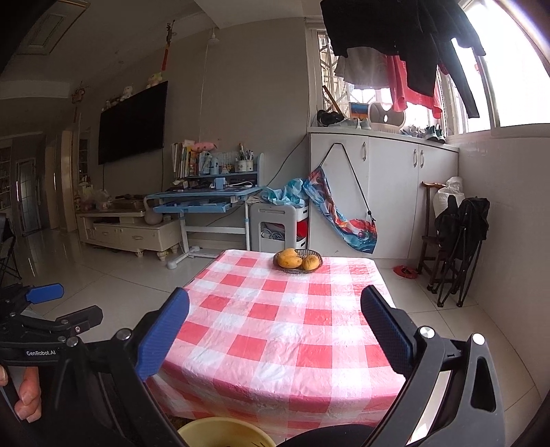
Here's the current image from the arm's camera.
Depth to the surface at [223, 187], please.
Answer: Depth: 135.6 centimeters.
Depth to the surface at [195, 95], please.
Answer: Depth: 154.9 centimeters.
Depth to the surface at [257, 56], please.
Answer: Depth: 136.9 centimeters.
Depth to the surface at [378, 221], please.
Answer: Depth: 136.6 centimeters.
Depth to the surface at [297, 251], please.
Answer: Depth: 67.1 centimeters.
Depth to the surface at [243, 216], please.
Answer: Depth: 172.0 centimeters.
